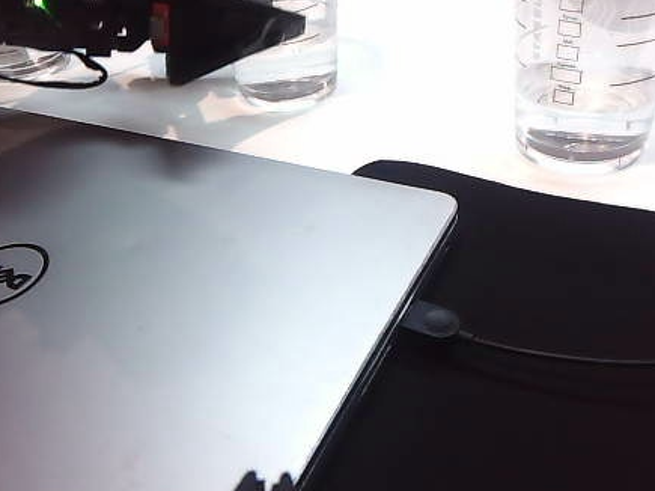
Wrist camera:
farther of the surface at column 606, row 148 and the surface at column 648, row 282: the surface at column 606, row 148
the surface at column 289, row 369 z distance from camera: 9.2 in
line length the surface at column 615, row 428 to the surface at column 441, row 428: 2.2 in
